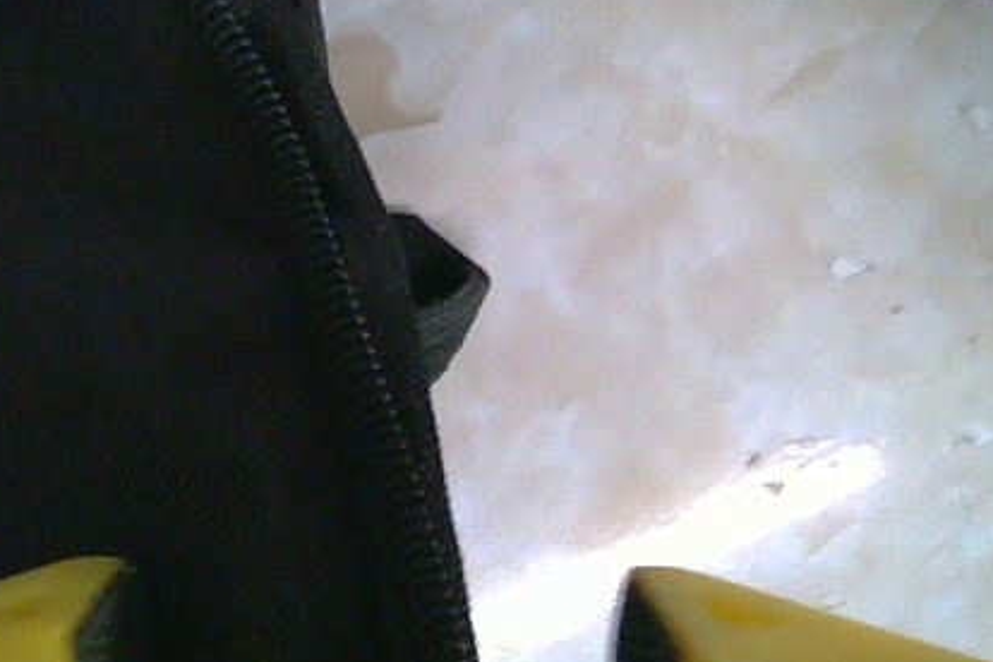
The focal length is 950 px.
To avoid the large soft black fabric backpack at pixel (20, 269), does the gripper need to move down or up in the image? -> down
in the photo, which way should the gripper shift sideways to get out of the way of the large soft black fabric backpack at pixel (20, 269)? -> right
